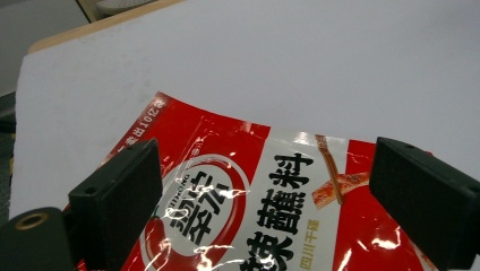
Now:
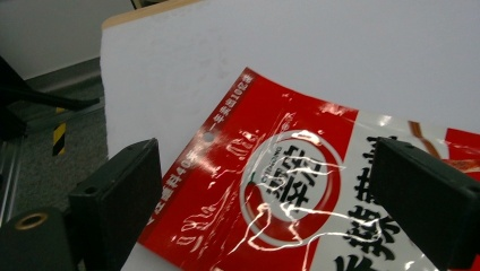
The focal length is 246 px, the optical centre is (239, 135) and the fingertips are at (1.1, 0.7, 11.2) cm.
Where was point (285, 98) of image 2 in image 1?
[198, 121]
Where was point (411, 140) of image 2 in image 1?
[316, 156]
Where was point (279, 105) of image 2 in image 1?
[191, 129]
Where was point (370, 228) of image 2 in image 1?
[266, 256]
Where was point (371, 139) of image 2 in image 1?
[278, 158]
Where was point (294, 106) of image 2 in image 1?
[207, 129]
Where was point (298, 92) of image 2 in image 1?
[212, 112]
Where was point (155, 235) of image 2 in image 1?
out of view
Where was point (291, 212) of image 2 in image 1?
[193, 245]
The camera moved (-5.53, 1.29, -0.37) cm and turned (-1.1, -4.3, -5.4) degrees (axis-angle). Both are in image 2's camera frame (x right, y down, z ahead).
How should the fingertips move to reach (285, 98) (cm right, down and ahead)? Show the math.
Same point in image 1: (198, 121)
Lens distortion: small
Corrected for the turn = (198, 121) rotated by (1.1, 4.3, 5.4) degrees = (218, 114)
Parallax in x = 218 - 285 = -67 px
Pixels from centre = 218 - 239 = -21 px
Depth = (focal length * move right - pixels from centre * move ahead) / parallax = (246 * (-5.53) - (-21) * (-0.37)) / (-67) = (-1360.38 - 7.77) / (-67) = -1368.15 / (-67) = 20.4 cm
Right of the camera = (x - centre x) * depth / focal length = (285 - 239) * 20.4 / 246 = 3.8 cm
Down from the camera = (y - centre y) * depth / focal length = (98 - 135) * 20.4 / 246 = -3.1 cm
From the fingertips = (right, down, depth) - fingertips = (3.8, -3.1, 20.4) - (1.1, 0.7, 11.2) = (2.7, -3.8, 9.2) cm
Between the fingers? no
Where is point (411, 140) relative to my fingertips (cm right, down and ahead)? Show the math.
Same point in image 1: (316, 156)
Lens distortion: small
Corrected for the turn = (316, 156) rotated by (1.1, 4.3, 5.4) degrees = (334, 160)
Parallax in x = 334 - 411 = -77 px
Pixels from centre = 334 - 239 = 95 px
Depth = (focal length * move right - pixels from centre * move ahead) / parallax = (246 * (-5.53) - 95 * (-0.37)) / (-77) = (-1360.38 - (-35.15)) / (-77) = -1325.23 / (-77) = 17.2 cm
Right of the camera ~ 12.2 cm
Down from the camera ~ 0.4 cm
From the fingertips = (right, down, depth) - fingertips = (12.2, 0.4, 17.2) - (1.1, 0.7, 11.2) = (11.1, -0.3, 6.0) cm
Between the fingers? no
